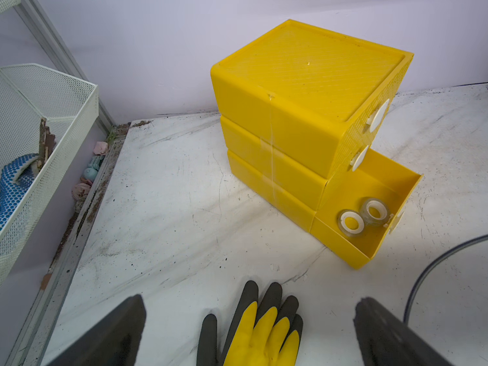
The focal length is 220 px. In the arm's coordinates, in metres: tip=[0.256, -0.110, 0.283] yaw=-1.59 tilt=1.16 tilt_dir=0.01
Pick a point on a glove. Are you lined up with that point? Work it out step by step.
Glove: at (254, 361)
Going straight down, the gripper lands at: (262, 356)
Gap right in the image ≈ -0.010 m
Gap up in the image ≈ -0.005 m
Image right, in the arm's axes = (cos(yaw), sin(yaw)) = (cos(-1.59), sin(-1.59)) = (-0.019, -1.000)
Image up, in the arm's axes = (-sin(yaw), cos(yaw)) = (1.000, -0.019)
Move = gap right · image right + gap up · image up = -0.010 · (-0.019, -1.000) + (-0.005) · (1.000, -0.019) = (-0.005, 0.010) m
Goal = tip + move = (0.256, -0.110) + (-0.005, 0.010) = (0.251, -0.100) m
Length of the move = √((-0.005)² + 0.010²) = 0.011 m
Lined up (within 0.02 m)? 0.011 < 0.02, so yes
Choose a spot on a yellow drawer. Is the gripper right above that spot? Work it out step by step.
Yellow drawer: at (306, 84)
Going straight down, the gripper lands at: (262, 356)
Gap right in the image ≈ 0.064 m
Gap up in the image ≈ 0.238 m
Image right, in the arm's axes = (cos(yaw), sin(yaw)) = (cos(-1.59), sin(-1.59)) = (-0.019, -1.000)
Image up, in the arm's axes = (-sin(yaw), cos(yaw)) = (1.000, -0.019)
Move = gap right · image right + gap up · image up = 0.064 · (-0.019, -1.000) + 0.238 · (1.000, -0.019) = (0.237, -0.069) m
Goal = tip + move = (0.256, -0.110) + (0.237, -0.069) = (0.493, -0.179) m
Length of the move = √(0.237² + (-0.069)²) = 0.247 m
Lined up (within 0.02 m)? 0.247 ≥ 0.02, so no
